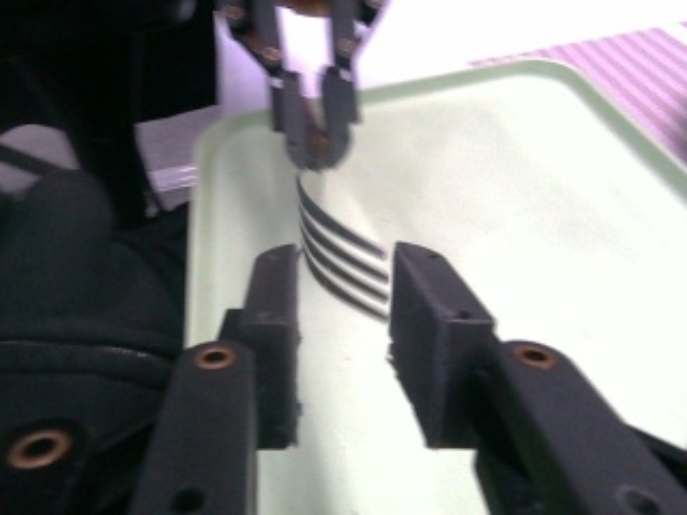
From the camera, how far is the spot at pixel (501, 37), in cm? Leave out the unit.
39.9
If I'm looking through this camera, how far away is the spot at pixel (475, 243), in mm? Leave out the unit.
253
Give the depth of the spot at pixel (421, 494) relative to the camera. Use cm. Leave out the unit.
17.6
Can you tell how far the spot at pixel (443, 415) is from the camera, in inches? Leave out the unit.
3.1
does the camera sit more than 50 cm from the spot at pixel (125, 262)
no
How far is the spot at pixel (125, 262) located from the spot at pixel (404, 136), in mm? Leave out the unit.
196
